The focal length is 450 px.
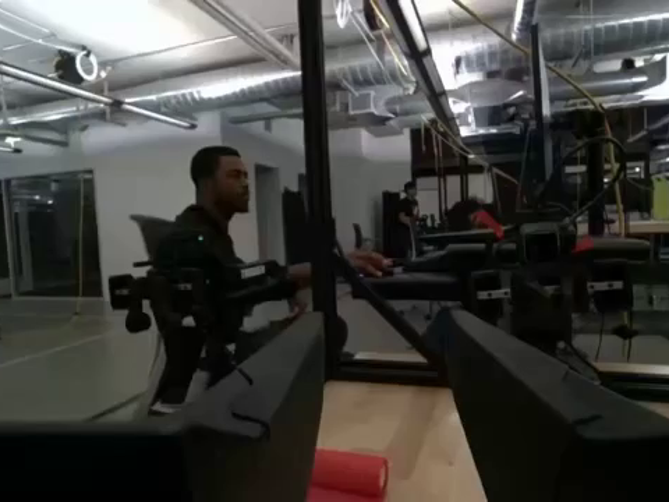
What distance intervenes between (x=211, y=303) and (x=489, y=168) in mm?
4145

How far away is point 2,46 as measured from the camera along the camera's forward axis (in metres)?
3.499

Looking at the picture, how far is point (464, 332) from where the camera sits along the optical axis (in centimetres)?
9.4

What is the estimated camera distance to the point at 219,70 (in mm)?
4147

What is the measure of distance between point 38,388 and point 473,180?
399.3 cm

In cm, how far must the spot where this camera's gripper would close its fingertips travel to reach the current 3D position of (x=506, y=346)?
3.2

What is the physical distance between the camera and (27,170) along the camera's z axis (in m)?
4.826

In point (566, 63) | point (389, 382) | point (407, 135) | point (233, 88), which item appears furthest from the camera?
point (407, 135)

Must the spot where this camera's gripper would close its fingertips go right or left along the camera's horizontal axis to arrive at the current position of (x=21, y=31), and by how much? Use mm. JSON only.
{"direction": "left", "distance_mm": 2302}

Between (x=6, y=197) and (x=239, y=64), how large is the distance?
2948mm

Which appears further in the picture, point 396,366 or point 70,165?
point 70,165

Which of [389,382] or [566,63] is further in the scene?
[566,63]

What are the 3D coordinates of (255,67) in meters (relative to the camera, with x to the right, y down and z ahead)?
(-0.720, -1.675, 4.138)

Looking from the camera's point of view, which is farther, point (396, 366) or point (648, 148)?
point (648, 148)

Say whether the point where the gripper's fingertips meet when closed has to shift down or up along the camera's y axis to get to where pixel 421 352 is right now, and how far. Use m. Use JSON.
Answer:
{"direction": "down", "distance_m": 0.158}

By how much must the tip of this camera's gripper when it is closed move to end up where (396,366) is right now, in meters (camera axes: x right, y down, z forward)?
(0.097, 0.184, 0.687)

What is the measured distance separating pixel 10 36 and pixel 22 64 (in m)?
0.346

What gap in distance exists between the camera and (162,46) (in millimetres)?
3751

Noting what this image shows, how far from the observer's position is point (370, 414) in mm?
628

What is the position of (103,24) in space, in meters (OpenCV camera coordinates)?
(-1.716, -1.684, 3.362)

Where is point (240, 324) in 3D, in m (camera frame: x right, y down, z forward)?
(-0.188, 0.147, 0.910)

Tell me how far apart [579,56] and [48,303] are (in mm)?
5568

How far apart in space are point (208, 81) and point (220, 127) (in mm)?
798

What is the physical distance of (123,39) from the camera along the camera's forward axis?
11.727 feet

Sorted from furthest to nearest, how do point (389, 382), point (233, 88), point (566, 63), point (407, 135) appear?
1. point (407, 135)
2. point (233, 88)
3. point (566, 63)
4. point (389, 382)

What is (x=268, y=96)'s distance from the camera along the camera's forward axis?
4.351 m

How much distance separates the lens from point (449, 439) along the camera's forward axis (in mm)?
545
